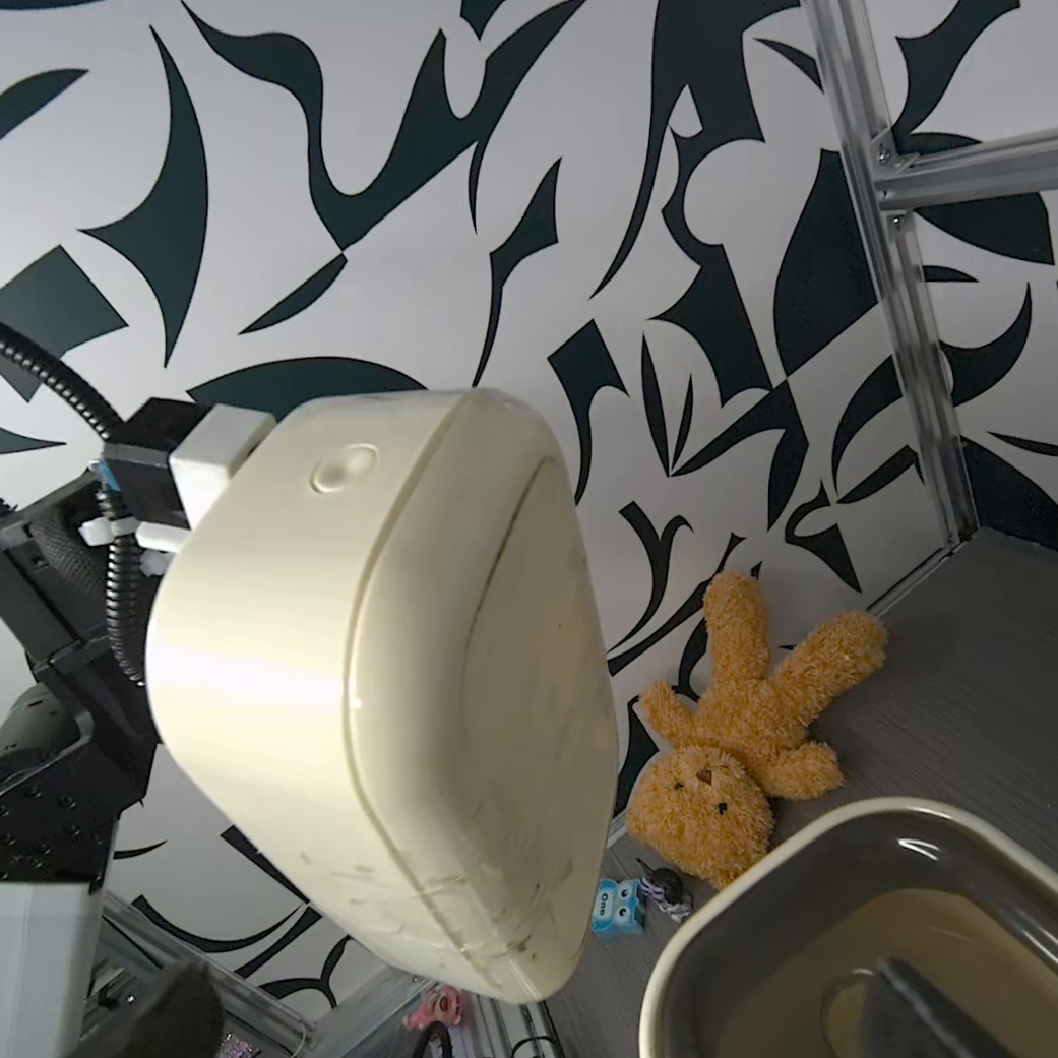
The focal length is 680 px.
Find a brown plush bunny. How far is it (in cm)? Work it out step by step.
Pixel: (742, 755)
Edges: (642, 699), (838, 765)
Apparent size = √((838 − 642)² + (765 − 699)²) = 207 px
Real size ≈ 21.2 cm
Distance from the camera = focal length × real size / apparent size = 680 × 21.2 / 207 = 69.6 cm
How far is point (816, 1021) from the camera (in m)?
0.184
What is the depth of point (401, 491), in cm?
15.2
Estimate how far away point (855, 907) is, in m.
0.199
